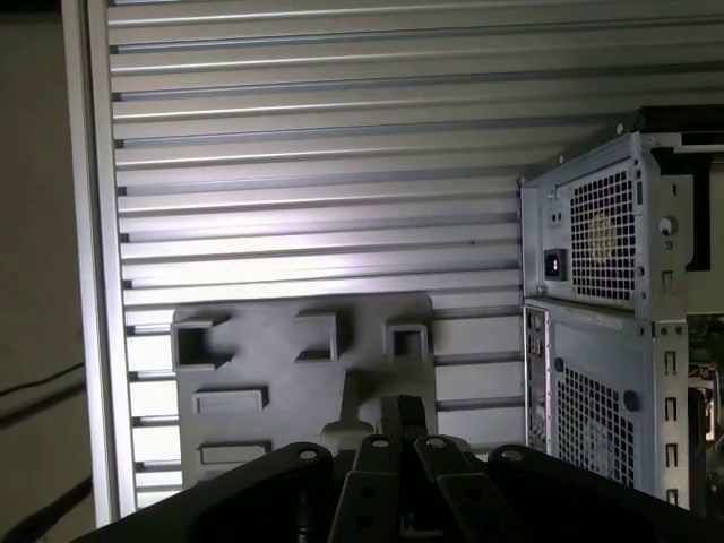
[INFO] camera-to-holder plate @ (300, 386) distance: 37.4 cm
[INFO] camera-to-spot at pixel (224, 227) distance: 37.9 cm
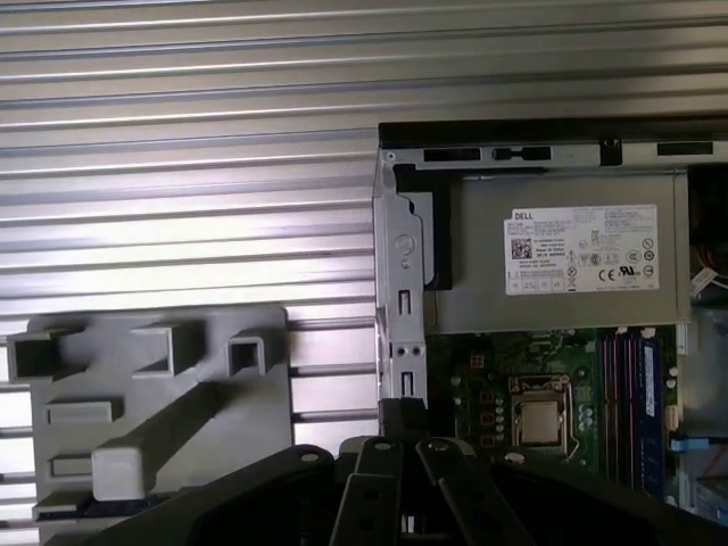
[INFO] camera-to-processor @ (537, 419) distance: 36.4 cm
[INFO] camera-to-dark blue memory stick @ (648, 388) distance: 34.9 cm
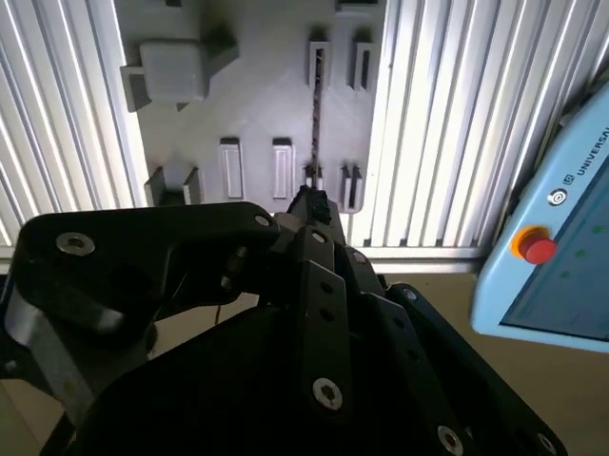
[INFO] camera-to-pale blue pendant @ (561, 190) distance: 34.0 cm
[INFO] camera-to-ram @ (314, 114) distance: 32.9 cm
